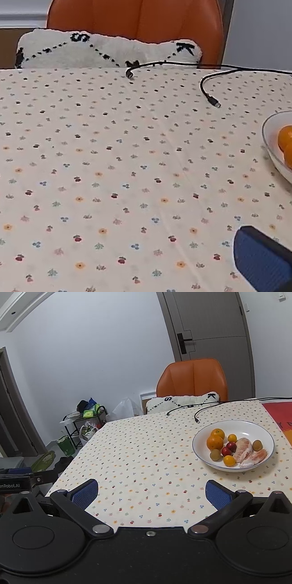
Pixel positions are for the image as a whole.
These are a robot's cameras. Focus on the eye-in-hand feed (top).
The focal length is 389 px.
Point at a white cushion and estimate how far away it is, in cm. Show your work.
Position in the image: (106, 49)
Edge pixels: (16, 48), (200, 48)
Apparent span = 200 - 16 = 184 px
Actual span: about 48.2 cm
Distance = focal length * actual span / apparent span = 389 * 48.2 / 184 = 101.9 cm
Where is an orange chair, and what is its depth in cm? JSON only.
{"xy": [136, 9], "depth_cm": 106.5}
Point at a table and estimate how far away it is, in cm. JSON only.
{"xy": [91, 165], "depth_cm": 44.9}
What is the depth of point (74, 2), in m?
1.02
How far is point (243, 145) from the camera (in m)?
0.51
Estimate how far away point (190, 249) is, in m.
0.35
